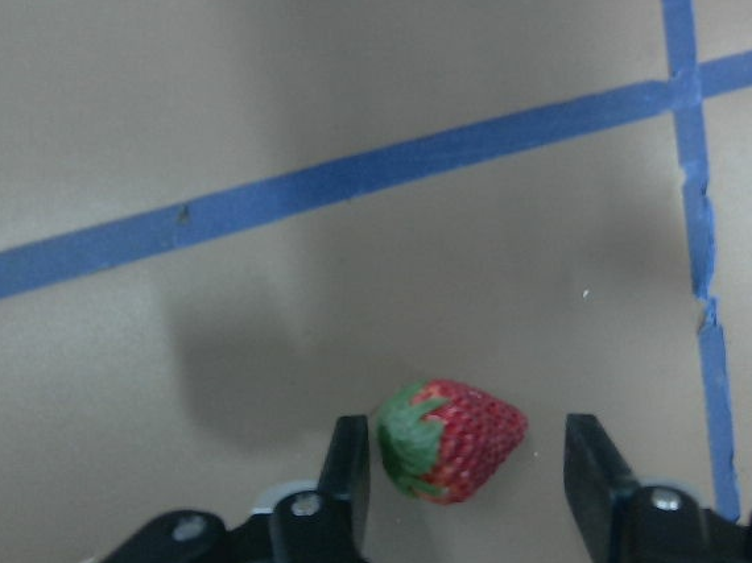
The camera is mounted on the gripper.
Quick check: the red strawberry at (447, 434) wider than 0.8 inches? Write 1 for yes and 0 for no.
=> 1
